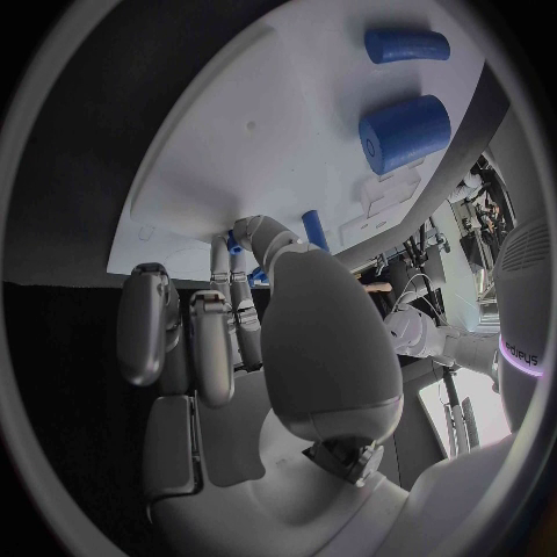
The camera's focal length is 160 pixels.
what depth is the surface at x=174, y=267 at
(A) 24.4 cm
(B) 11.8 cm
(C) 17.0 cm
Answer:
(C) 17.0 cm
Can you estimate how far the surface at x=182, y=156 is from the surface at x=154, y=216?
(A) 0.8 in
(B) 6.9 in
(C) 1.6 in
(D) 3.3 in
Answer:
(C) 1.6 in
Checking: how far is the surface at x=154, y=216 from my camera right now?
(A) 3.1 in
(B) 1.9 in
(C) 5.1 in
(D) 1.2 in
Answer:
(A) 3.1 in
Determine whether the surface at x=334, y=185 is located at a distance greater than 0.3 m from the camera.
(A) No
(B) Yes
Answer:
(A) No
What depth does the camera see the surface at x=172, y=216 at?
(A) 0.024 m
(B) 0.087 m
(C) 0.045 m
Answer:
(B) 0.087 m
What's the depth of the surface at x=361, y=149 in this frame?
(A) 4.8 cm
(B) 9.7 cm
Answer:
(B) 9.7 cm
